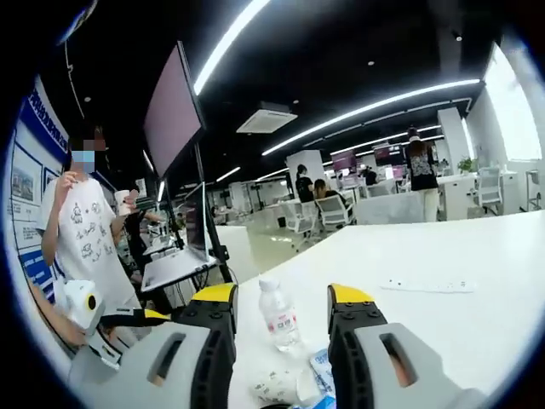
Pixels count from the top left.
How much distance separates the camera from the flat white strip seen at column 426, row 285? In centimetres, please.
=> About 32.2 cm.
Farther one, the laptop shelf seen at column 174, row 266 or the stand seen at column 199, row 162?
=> the stand
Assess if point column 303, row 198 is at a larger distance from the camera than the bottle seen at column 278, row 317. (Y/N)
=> Y
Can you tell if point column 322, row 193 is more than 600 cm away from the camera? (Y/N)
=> N
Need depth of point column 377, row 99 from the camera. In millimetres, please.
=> It's about 3042 mm away.
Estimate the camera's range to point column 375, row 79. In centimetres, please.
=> 232.6 cm.
